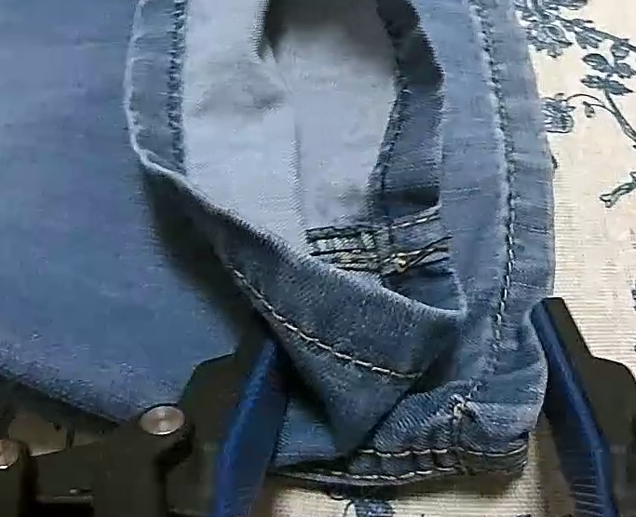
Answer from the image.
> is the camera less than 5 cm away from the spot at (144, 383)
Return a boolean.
false
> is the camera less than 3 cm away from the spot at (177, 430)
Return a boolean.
false
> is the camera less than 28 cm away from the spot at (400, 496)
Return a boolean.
true
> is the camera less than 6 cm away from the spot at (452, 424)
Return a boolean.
false
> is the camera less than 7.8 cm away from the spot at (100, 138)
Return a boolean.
false
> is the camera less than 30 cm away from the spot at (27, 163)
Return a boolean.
true
